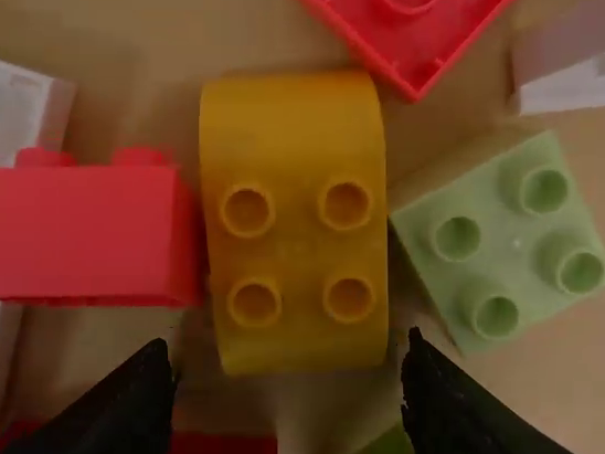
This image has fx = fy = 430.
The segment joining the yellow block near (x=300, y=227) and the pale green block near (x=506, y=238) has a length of 4 cm.
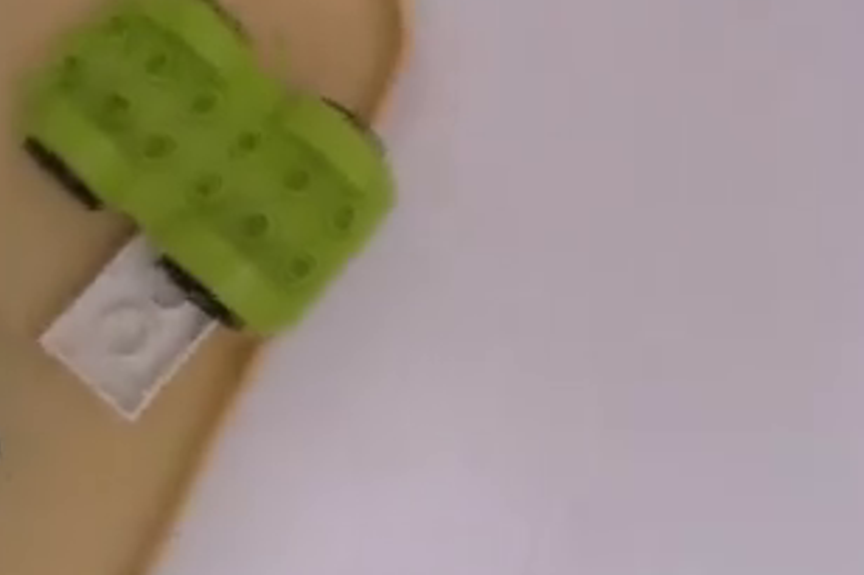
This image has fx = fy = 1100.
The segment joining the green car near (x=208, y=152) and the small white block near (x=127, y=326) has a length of 5 cm.
